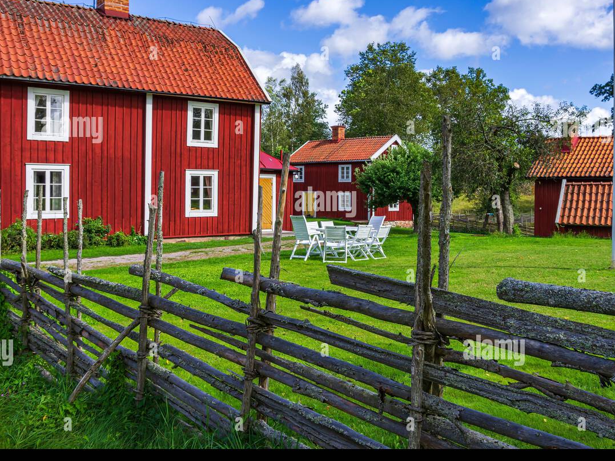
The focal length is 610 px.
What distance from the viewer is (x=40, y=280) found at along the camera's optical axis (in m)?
6.96

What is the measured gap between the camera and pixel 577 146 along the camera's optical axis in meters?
25.1

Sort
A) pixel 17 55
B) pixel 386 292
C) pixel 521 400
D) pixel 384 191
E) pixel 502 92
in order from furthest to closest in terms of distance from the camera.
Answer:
pixel 502 92
pixel 384 191
pixel 17 55
pixel 386 292
pixel 521 400

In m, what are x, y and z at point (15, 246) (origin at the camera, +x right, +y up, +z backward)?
(-7.26, -0.39, -15.49)

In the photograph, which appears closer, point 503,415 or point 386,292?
point 386,292

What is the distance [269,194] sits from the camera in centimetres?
2418

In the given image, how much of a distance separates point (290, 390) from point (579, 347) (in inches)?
127

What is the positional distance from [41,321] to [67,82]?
465 inches

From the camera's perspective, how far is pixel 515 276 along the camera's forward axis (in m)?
11.6

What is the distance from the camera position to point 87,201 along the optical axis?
17.7 meters

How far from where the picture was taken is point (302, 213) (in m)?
34.3

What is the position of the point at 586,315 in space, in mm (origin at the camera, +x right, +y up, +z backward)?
(3871, -1178, -8424)

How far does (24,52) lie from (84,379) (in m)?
14.1

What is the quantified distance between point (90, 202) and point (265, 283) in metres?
14.7

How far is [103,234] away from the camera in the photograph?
690 inches

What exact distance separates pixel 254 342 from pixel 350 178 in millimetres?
29649

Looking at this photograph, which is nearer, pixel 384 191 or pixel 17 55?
pixel 17 55

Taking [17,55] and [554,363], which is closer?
[554,363]

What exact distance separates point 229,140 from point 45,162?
5720mm

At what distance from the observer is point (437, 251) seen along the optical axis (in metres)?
14.8

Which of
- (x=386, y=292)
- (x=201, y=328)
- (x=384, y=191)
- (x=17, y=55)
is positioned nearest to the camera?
(x=386, y=292)

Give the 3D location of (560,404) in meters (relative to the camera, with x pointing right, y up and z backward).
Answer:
(1.22, -0.84, -2.92)

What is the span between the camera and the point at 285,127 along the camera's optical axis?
52683 millimetres
